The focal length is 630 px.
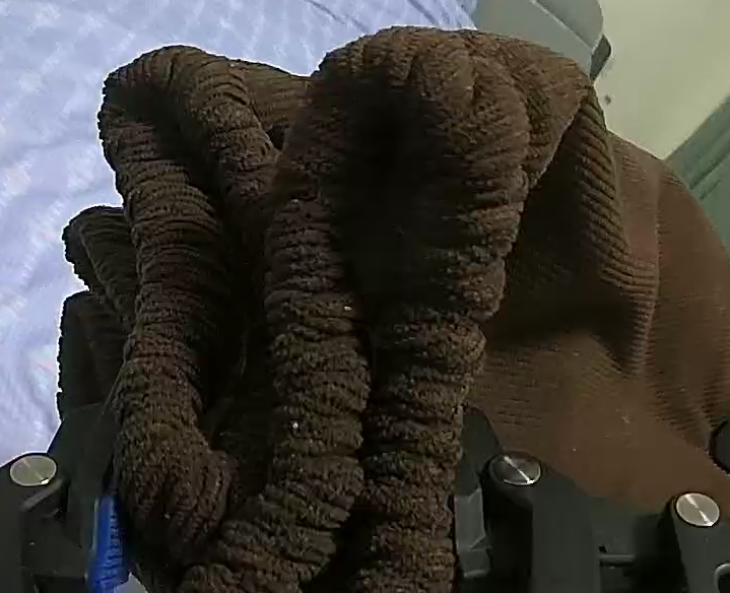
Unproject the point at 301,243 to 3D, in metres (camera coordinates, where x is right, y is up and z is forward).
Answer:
(-0.009, 0.007, 0.086)

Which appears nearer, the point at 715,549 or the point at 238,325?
the point at 715,549

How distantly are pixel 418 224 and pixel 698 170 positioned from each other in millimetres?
2373

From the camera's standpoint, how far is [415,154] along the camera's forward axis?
81 mm

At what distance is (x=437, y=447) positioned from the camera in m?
0.08

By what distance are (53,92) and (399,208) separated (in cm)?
63.3

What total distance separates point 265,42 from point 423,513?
983 millimetres

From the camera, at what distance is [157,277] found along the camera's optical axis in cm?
9.5

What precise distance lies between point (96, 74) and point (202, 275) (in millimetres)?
661

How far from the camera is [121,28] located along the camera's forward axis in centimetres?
71.7

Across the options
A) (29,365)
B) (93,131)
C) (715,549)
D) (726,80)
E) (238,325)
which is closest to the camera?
(715,549)

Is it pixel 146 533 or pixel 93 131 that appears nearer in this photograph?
pixel 146 533

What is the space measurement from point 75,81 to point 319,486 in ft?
2.21

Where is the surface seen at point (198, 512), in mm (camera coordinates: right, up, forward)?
(-21, -30, 80)

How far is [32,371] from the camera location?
1.382 ft

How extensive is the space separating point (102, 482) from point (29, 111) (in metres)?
0.60

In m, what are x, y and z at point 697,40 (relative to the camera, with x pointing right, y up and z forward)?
(1.292, 0.889, 1.986)

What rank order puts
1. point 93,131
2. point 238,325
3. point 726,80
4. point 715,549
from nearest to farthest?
point 715,549
point 238,325
point 93,131
point 726,80

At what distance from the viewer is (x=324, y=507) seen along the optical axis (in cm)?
7.9

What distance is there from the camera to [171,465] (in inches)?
3.17

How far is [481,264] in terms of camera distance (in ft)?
0.27

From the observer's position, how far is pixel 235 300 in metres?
0.10
